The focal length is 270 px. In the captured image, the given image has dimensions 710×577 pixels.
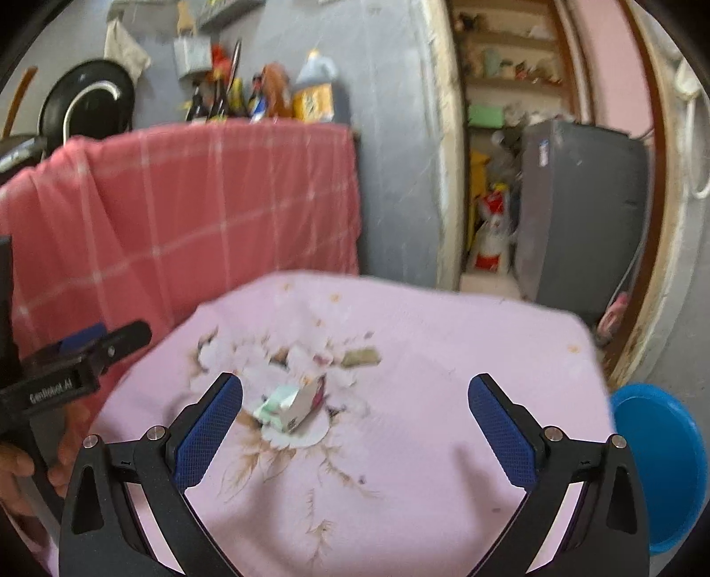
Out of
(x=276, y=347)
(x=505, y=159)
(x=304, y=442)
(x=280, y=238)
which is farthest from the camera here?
(x=505, y=159)

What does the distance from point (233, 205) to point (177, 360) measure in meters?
0.218

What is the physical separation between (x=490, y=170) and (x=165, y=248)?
1632 mm

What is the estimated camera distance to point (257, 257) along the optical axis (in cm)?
41.0

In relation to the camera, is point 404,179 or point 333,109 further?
point 404,179

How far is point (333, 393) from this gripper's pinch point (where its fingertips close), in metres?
0.069

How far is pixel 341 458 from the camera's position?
0.137 m

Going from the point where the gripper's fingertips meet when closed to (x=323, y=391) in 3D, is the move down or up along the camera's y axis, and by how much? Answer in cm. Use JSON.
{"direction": "down", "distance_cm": 3.0}

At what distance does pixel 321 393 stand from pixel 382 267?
0.634 meters

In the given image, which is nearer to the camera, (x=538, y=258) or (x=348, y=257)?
(x=348, y=257)

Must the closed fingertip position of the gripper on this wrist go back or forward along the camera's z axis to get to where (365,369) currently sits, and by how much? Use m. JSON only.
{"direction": "forward", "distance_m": 0.091}

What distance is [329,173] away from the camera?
52.1cm

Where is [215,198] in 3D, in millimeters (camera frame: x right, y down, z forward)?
(-177, -126, 306)

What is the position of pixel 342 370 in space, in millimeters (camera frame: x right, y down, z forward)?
(-8, 61, 220)

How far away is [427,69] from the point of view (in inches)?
18.55

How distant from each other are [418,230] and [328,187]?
11.06 inches

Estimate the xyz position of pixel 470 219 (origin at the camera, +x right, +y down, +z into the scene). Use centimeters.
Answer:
(67.7, -44.0, 141.9)

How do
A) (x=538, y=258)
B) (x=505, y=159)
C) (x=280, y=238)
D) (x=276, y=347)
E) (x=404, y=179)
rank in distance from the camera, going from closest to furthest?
1. (x=276, y=347)
2. (x=280, y=238)
3. (x=404, y=179)
4. (x=538, y=258)
5. (x=505, y=159)

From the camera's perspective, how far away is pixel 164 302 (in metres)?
0.286

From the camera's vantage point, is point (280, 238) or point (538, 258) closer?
point (280, 238)

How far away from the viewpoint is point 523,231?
1151mm

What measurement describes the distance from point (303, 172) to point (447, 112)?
15.48 inches

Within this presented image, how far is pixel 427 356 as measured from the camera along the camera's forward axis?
22.6cm

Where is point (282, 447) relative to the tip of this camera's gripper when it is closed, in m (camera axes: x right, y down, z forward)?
(-0.045, 0.058, 0.018)

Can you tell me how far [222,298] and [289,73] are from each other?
27.42 inches

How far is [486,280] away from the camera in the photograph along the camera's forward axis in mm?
1389

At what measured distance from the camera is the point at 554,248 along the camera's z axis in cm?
82.6
